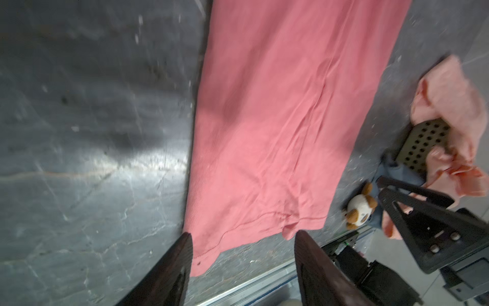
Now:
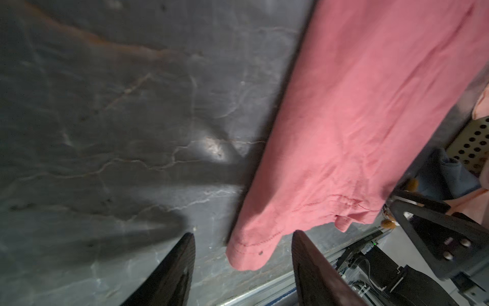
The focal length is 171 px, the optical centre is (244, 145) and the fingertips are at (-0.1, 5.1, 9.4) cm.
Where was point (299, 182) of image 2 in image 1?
[225, 211]
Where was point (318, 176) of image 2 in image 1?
[245, 203]
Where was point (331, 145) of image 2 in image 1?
[246, 182]
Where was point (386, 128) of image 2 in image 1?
[295, 161]
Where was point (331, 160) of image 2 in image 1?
[251, 191]
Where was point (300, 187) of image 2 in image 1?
[227, 214]
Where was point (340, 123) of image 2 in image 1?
[247, 168]
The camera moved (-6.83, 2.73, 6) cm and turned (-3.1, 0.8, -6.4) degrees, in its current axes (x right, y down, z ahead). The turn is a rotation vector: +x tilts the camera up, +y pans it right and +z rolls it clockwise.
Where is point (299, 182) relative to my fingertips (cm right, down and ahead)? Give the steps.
In image 1: (225, 211)
Lens distortion: small
Corrected for the turn = (225, 211) rotated by (3.1, -0.8, 6.4) degrees = (216, 198)
Parallax in x = 216 - 299 = -83 px
Pixels from centre = 216 - 244 = -28 px
Depth = (focal length × move right - pixels from centre × move ahead) / parallax = (171 × (-6.83) - (-28) × 6) / (-83) = (-1167.93 - (-168)) / (-83) = -999.93 / (-83) = 12.0 cm
Right of the camera ≈ 3.9 cm
Down from the camera ≈ 2.4 cm
From the fingertips = (right, down, depth) - fingertips = (3.9, 2.4, 12.0) - (-0.1, 5.1, 9.4) = (4.0, -2.7, 2.6) cm
Would the fingertips close on that exact spot? no
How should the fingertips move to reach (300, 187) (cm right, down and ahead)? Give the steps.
In image 1: (227, 214)
Lens distortion: small
Corrected for the turn = (227, 214) rotated by (3.1, -0.8, 6.4) degrees = (218, 201)
Parallax in x = 218 - 300 = -82 px
Pixels from centre = 218 - 244 = -26 px
Depth = (focal length × move right - pixels from centre × move ahead) / parallax = (171 × (-6.83) - (-26) × 6) / (-82) = (-1167.93 - (-156)) / (-82) = -1011.93 / (-82) = 12.3 cm
Right of the camera ≈ 4.1 cm
Down from the camera ≈ 2.8 cm
From the fingertips = (right, down, depth) - fingertips = (4.1, 2.8, 12.3) - (-0.1, 5.1, 9.4) = (4.2, -2.3, 2.9) cm
Would the fingertips close on that exact spot? no
